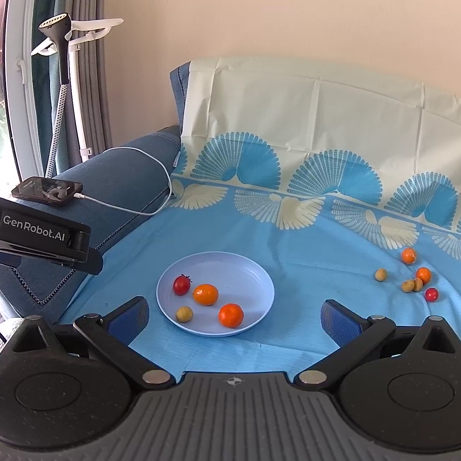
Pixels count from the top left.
[request] If the picture were mirrored horizontally, on which side of the phone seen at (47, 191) would the red tomato seen at (181, 285) show up, left or right?
(A) right
(B) left
[reply] (B)
[request] Scanning the photo from right to left, which object comes up first: the phone or the red tomato seen at (181, 285)?
(A) the phone
(B) the red tomato
[reply] (B)
